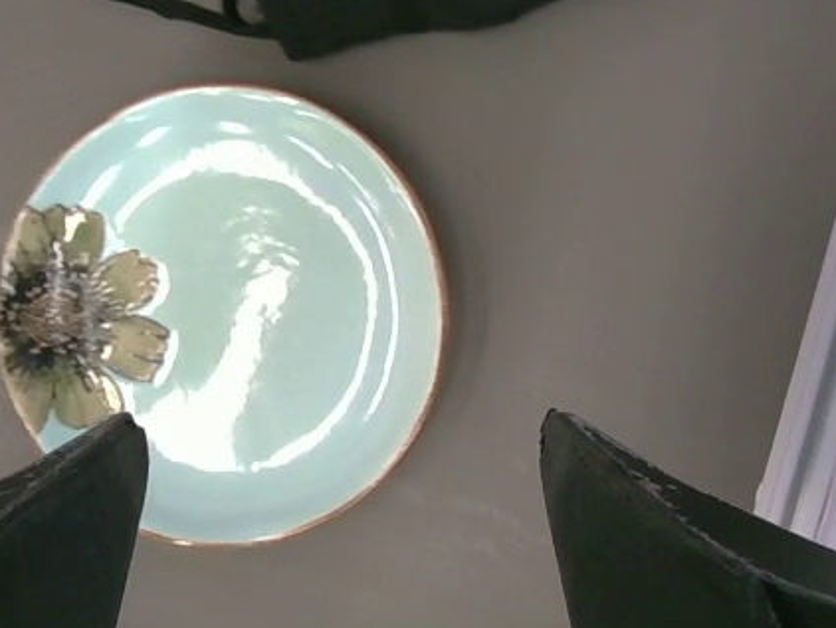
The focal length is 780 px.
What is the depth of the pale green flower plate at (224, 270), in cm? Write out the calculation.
Physical size ~ 19.4 cm
Edges: (52, 170), (402, 453)
Apparent size = sqrt((402 - 52)**2 + (453 - 170)**2) = 450 px
Depth = focal length * physical size / apparent size = 780 * 19.4 / 450 = 33.6 cm
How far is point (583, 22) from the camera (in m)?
0.33
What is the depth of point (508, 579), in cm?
35.0
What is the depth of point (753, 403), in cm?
33.5
